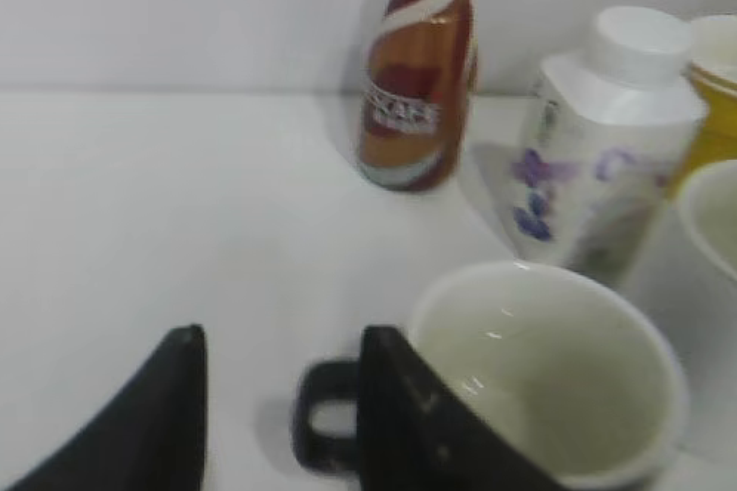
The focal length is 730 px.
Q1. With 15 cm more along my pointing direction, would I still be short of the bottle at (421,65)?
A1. yes

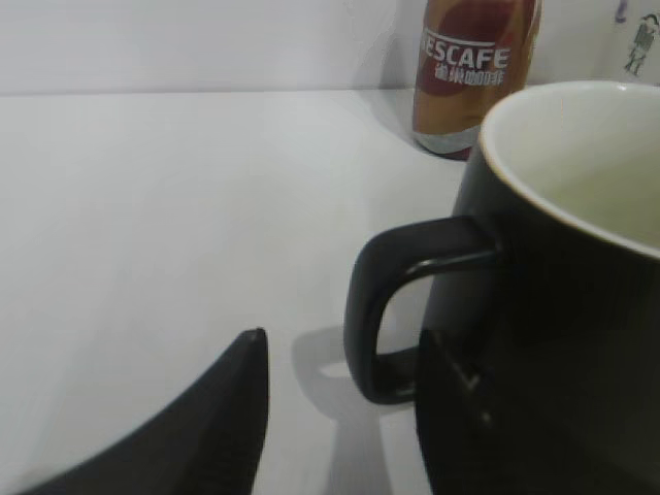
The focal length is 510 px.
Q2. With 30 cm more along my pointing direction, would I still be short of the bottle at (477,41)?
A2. no

